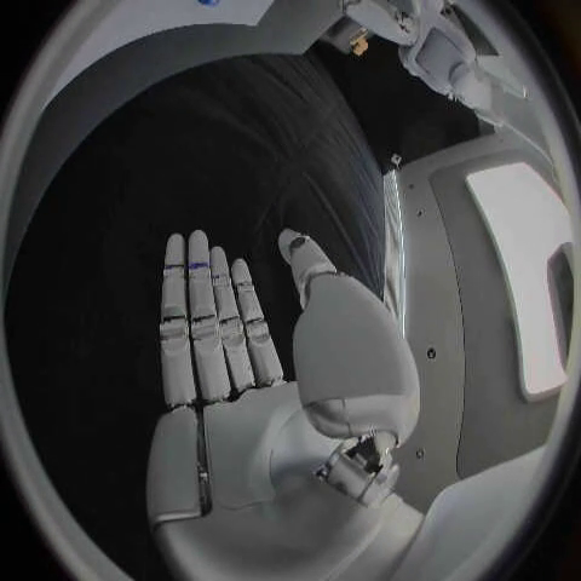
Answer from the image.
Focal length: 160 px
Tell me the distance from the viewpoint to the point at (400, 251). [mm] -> 1527 mm
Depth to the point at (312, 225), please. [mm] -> 819 mm
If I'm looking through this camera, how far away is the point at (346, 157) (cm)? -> 119.2 cm
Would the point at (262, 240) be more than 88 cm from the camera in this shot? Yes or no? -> no
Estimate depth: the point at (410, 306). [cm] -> 129.6 cm
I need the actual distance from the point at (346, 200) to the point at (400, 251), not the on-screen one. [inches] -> 36.7 in
